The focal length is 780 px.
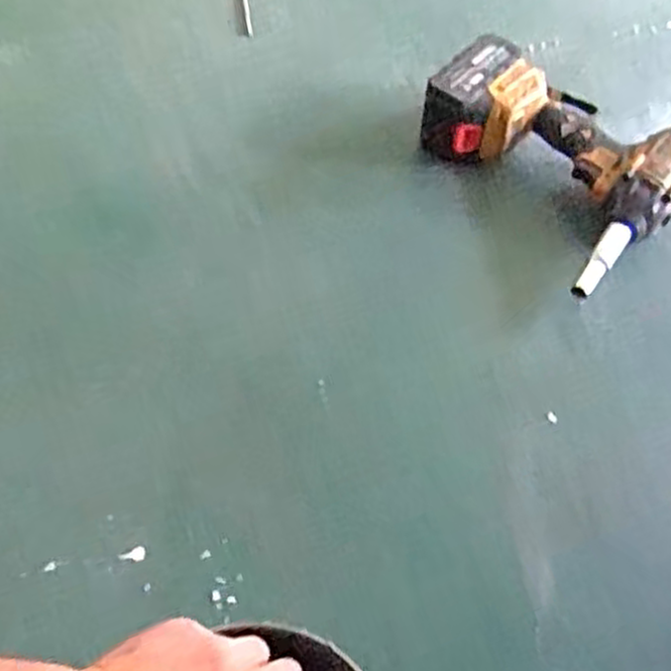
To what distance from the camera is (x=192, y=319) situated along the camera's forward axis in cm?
70.7

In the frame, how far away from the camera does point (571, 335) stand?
25.29 inches

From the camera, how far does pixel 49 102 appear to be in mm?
854

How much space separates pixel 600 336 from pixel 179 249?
1.309 ft

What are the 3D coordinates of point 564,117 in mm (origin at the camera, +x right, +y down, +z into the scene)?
(215, -205, 732)

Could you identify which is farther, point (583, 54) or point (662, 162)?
point (583, 54)

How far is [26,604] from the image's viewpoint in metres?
0.508

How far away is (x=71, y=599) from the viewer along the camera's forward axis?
511 mm

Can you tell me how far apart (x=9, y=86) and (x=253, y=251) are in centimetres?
35.1

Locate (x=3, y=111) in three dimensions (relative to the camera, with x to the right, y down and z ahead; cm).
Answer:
(-34.9, -23.6, 84.9)

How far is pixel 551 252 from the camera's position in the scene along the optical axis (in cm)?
68.4

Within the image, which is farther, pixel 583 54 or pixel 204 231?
pixel 583 54

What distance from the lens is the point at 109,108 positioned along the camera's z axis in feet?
2.794

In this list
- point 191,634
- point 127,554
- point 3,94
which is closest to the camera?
point 191,634

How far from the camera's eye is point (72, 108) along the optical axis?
33.40 inches

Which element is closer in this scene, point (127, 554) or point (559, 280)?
point (127, 554)

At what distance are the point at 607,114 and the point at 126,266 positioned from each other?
1.711ft

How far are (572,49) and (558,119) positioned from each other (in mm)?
195

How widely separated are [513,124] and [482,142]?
0.104ft

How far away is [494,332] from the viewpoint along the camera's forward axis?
651 mm

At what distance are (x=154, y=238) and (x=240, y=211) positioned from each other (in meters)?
0.087

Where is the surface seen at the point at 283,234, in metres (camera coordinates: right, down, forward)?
(-0.051, -0.098, 0.768)

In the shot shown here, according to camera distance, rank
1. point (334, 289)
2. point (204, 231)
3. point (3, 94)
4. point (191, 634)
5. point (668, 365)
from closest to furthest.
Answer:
point (191, 634) < point (668, 365) < point (334, 289) < point (204, 231) < point (3, 94)
